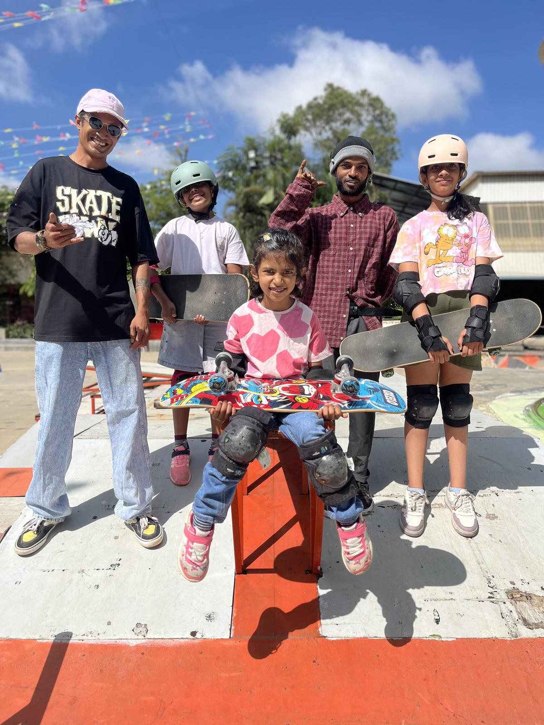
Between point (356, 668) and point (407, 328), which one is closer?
point (356, 668)

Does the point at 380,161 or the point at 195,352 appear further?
the point at 380,161

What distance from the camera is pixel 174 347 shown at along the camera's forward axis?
3.16 metres

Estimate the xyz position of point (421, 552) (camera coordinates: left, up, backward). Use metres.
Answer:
(-0.73, -0.93, -2.39)

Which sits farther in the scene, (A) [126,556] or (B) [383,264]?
(B) [383,264]

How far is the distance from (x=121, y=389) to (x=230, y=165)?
20.4 m

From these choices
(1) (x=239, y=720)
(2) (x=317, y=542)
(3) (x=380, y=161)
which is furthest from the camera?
(3) (x=380, y=161)

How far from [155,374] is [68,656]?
4.89 m

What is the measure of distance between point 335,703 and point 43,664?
1.10 m

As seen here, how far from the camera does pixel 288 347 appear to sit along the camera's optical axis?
233 centimetres

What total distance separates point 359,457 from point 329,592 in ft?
2.62

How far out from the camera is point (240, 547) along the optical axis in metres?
2.24

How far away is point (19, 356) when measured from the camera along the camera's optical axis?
14.7m

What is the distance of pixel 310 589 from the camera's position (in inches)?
87.1

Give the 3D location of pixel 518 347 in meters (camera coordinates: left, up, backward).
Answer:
(-8.00, 0.49, -15.88)

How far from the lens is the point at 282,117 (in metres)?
22.9

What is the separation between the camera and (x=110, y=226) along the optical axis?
238 cm

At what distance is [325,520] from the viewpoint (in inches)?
105

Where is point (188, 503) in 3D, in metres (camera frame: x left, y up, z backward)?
(0.48, -0.81, -2.81)

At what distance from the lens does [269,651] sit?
6.27 feet

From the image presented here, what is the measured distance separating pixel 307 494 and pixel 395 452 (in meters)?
0.83

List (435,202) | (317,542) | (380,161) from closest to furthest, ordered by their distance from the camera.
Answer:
(317,542) → (435,202) → (380,161)

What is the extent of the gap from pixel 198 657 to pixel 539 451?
2.58 m
